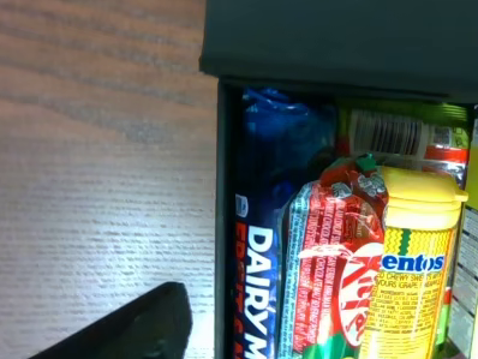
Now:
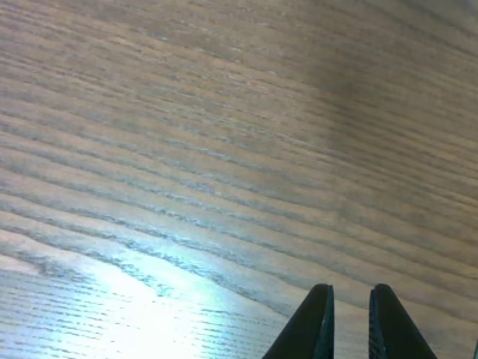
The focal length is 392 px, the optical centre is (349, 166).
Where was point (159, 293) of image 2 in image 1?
out of view
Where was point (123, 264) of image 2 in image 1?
out of view
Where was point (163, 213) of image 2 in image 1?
out of view
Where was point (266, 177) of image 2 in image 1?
out of view
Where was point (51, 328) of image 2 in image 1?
out of view
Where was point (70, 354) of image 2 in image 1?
out of view
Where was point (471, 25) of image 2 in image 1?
out of view
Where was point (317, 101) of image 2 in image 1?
out of view
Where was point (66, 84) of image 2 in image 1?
out of view
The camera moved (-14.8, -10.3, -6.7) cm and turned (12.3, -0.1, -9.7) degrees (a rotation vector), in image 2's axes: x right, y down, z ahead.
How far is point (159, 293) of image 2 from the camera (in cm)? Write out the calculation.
Match in image 1: out of view, so can't triangulate
Depth ≈ 22.2 cm
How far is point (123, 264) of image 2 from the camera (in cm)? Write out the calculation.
Match in image 1: out of view, so can't triangulate
Depth ≈ 21.8 cm
